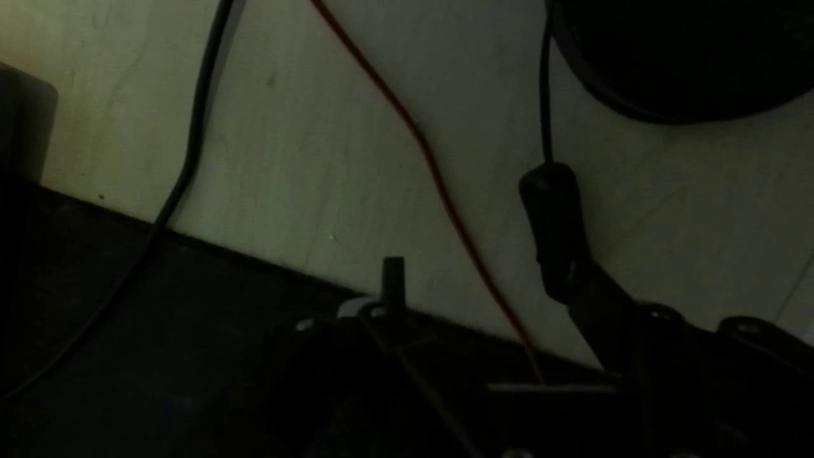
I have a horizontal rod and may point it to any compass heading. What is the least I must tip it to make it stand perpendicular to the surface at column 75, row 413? Roughly 90°.
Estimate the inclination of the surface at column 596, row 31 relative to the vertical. Roughly 87°.
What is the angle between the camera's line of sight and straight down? Roughly 17°.
